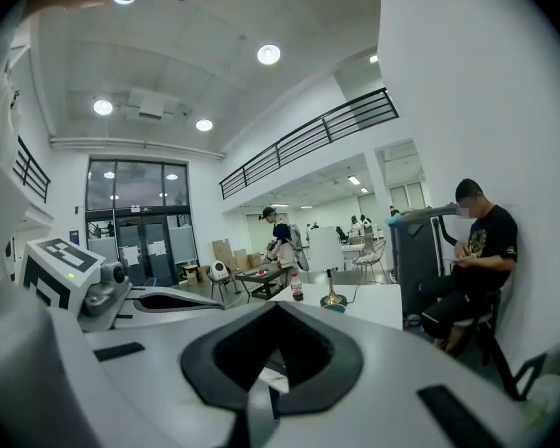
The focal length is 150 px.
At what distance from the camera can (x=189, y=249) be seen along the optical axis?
476.5 centimetres

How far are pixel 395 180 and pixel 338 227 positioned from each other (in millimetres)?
2917

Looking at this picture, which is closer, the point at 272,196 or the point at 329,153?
the point at 329,153

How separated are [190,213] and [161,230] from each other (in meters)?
1.208

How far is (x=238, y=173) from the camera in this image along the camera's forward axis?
16.659 ft

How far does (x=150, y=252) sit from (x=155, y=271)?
0.628 metres

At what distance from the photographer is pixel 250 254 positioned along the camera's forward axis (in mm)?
6174

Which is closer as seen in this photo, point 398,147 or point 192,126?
point 398,147

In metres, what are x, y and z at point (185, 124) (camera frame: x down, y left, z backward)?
(-3.525, 3.246, -4.218)

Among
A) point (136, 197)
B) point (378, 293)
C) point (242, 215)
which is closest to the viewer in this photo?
point (378, 293)

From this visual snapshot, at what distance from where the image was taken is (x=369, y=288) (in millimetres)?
706

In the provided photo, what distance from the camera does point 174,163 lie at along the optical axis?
476.0 cm

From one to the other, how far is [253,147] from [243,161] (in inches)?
23.83

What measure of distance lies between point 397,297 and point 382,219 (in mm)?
2391

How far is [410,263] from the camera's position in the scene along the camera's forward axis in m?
1.074

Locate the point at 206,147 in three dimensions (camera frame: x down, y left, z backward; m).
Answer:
(-3.010, 2.823, -5.174)

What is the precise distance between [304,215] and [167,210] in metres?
5.504

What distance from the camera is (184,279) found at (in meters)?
4.415

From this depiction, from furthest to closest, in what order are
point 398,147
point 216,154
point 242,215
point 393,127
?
point 242,215 → point 216,154 → point 398,147 → point 393,127

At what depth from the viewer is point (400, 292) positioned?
0.563m

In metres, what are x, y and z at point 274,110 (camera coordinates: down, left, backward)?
(-3.438, 0.156, -3.993)

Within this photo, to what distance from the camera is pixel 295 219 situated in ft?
22.840

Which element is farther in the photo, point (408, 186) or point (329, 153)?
point (408, 186)
